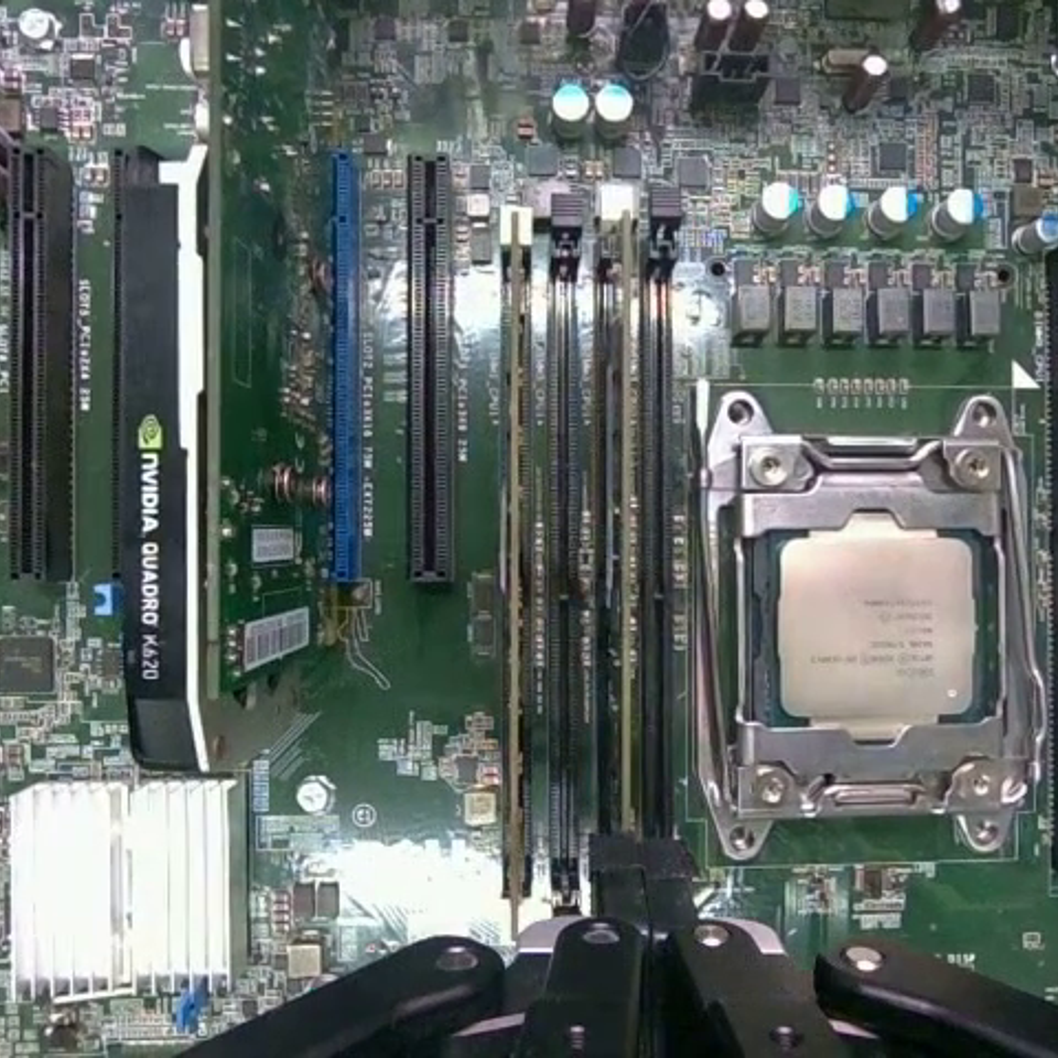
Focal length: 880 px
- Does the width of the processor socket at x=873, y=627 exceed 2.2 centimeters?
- Yes
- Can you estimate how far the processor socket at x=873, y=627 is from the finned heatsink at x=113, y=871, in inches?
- Around 6.5 inches
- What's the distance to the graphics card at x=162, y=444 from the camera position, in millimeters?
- Around 119 millimeters
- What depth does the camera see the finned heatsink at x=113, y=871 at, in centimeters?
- Around 17.6 centimeters
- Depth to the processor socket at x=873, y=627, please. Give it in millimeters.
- Around 188 millimeters
